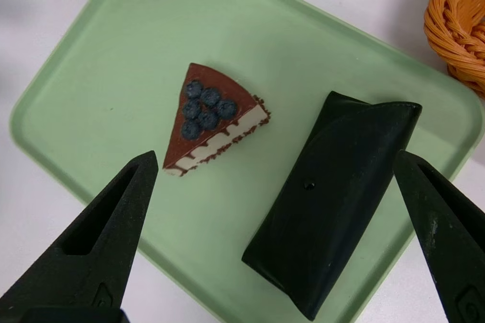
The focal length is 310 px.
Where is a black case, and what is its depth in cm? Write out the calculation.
Location: (301, 246)
Edges: (279, 287), (378, 104)
Apparent span = sqrt((378 - 279)^2 + (287 - 104)^2) = 208 px
Actual span: about 15.4 cm
Distance = focal length * actual span / apparent span = 310 * 15.4 / 208 = 23.0 cm
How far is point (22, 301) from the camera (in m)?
0.06
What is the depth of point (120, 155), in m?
0.30
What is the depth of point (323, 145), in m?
0.24
